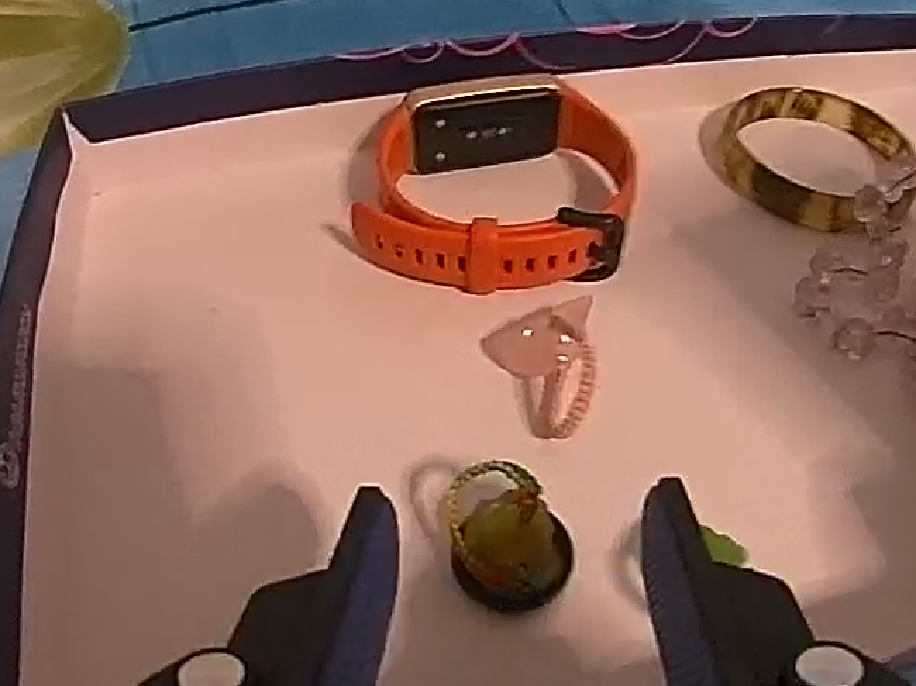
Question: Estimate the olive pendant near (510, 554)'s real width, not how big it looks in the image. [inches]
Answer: I'd estimate 0.8 inches.

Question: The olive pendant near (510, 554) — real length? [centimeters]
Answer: 2.9 centimeters.

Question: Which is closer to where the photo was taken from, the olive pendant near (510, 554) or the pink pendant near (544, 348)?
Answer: The olive pendant is nearer the lens.

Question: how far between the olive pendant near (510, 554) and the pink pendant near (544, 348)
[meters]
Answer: It's about 0.056 meters.

